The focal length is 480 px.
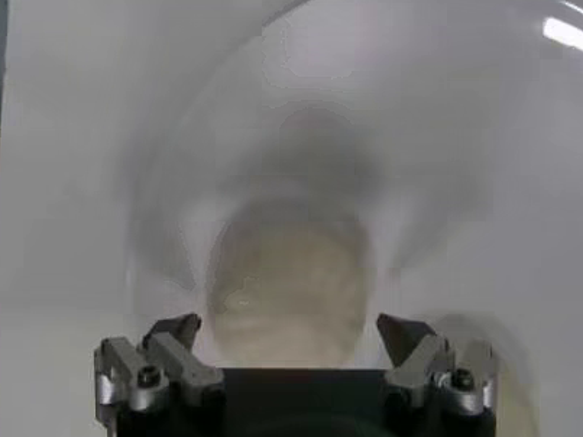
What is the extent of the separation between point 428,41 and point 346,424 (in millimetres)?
195

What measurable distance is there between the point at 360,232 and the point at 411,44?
0.101 metres

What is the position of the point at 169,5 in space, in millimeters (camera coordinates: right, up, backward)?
(-66, 115, -250)

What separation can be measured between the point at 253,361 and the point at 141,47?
18.0 cm

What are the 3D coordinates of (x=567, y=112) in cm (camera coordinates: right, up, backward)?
(14.7, 5.7, -25.9)

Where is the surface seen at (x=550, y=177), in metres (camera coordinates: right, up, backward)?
(0.140, 0.022, -0.262)

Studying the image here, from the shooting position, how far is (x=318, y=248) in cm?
25.6

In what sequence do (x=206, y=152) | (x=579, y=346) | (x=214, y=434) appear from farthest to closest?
1. (x=579, y=346)
2. (x=206, y=152)
3. (x=214, y=434)

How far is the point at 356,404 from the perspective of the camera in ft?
0.491

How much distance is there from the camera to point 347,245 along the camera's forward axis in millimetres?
257

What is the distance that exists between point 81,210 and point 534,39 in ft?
0.838

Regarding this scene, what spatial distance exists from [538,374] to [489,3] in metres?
0.200

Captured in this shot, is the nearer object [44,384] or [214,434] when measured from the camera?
[214,434]

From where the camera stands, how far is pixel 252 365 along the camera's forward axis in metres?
0.256

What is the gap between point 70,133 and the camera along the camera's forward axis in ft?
0.816

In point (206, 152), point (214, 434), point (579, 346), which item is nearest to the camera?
point (214, 434)

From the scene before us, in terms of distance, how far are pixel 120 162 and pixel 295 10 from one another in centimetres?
12.1

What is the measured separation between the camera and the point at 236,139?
0.244 m

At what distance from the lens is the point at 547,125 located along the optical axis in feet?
0.851

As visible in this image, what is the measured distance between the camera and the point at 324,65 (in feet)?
0.808

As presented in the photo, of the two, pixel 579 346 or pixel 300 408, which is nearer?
pixel 300 408

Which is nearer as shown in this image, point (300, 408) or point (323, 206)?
point (300, 408)

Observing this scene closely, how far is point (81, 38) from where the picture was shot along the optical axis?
248 millimetres
